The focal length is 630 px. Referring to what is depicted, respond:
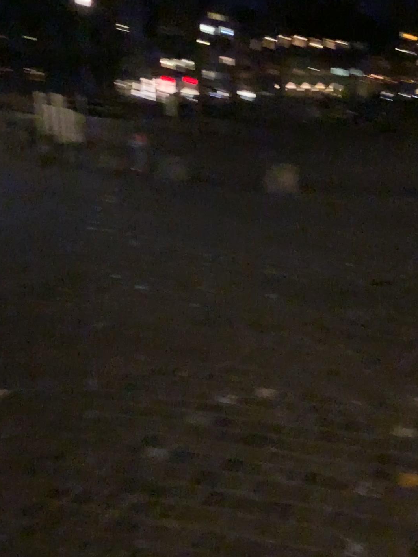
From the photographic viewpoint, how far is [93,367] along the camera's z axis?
3200 mm

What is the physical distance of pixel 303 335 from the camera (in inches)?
137

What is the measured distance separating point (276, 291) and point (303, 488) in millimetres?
2279

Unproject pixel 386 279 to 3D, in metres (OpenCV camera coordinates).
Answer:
(1.27, 0.01, 4.47)

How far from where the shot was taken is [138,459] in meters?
2.36

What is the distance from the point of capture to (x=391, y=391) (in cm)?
277

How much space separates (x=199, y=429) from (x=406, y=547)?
3.22ft

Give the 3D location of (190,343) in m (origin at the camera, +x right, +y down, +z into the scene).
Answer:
(-0.10, 0.36, 3.44)

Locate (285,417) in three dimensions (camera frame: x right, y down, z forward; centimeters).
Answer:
(32, 58, 260)

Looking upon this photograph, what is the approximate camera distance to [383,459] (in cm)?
226

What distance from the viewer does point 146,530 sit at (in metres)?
1.95

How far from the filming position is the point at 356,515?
6.42 feet

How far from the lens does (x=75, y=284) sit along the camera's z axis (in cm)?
461

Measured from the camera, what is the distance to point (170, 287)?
4471 millimetres
